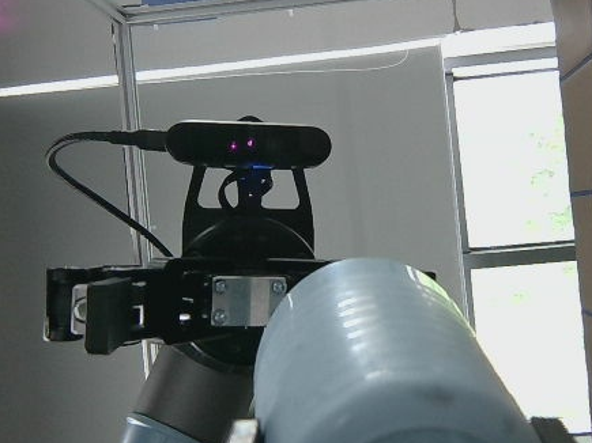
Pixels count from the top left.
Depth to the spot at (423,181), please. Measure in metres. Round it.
2.3
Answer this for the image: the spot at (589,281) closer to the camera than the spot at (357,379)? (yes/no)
no
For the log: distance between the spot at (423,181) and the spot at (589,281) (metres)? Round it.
1.1
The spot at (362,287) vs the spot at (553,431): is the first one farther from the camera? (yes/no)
yes
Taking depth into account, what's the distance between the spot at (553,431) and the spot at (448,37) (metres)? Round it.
2.3
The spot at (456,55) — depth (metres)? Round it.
2.4
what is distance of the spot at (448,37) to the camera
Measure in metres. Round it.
2.3
